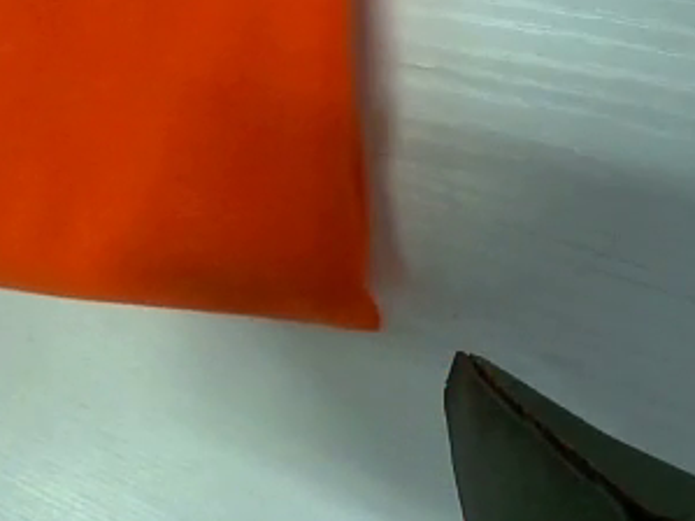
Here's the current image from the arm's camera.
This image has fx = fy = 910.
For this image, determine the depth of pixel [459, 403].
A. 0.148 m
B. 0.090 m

A. 0.148 m

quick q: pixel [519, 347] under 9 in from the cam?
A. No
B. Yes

B. Yes

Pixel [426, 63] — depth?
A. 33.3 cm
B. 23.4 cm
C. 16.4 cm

C. 16.4 cm

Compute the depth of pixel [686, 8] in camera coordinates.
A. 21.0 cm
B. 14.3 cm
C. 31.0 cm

B. 14.3 cm

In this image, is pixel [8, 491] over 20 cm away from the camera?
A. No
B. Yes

B. Yes

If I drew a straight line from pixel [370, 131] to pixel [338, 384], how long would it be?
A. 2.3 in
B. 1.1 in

A. 2.3 in

